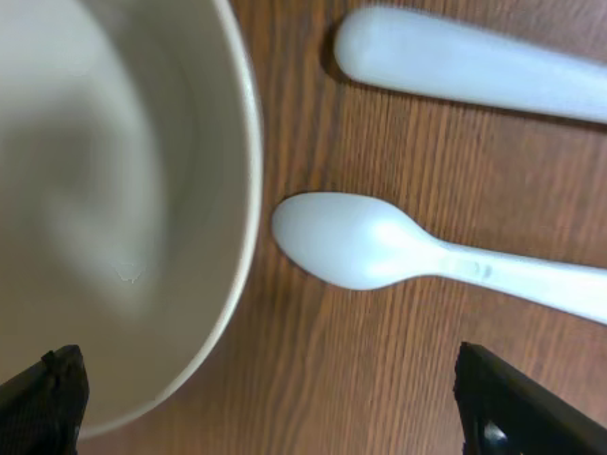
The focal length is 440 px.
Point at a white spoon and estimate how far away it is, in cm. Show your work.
Location: (404, 51)
Edge pixels: (514, 108), (526, 43)
Apparent span = sqrt((526 - 514)^2 + (108 - 43)^2) = 66 px
Actual span ≈ 1.8 cm
Depth = focal length * actual span / apparent span = 440 * 1.8 / 66 = 12.0 cm
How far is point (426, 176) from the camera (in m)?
0.146
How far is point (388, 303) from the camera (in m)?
0.163
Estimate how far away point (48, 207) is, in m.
0.176
